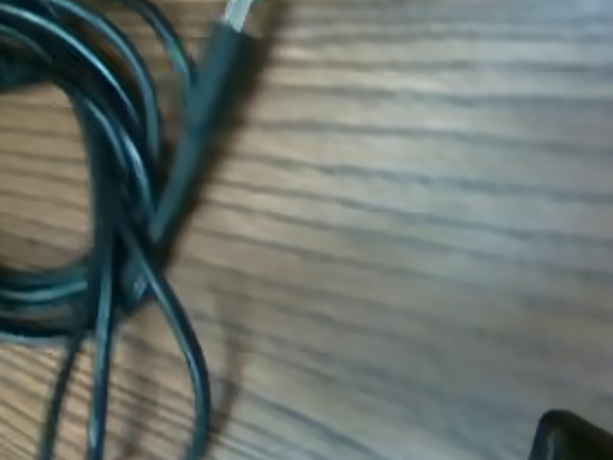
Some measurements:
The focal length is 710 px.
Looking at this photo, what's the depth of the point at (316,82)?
0.180 m

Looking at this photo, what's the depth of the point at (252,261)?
0.189 m

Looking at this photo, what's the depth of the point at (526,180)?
0.166 m

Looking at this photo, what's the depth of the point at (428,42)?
0.170 m

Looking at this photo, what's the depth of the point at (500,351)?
0.171 m

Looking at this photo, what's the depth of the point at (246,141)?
0.187 m

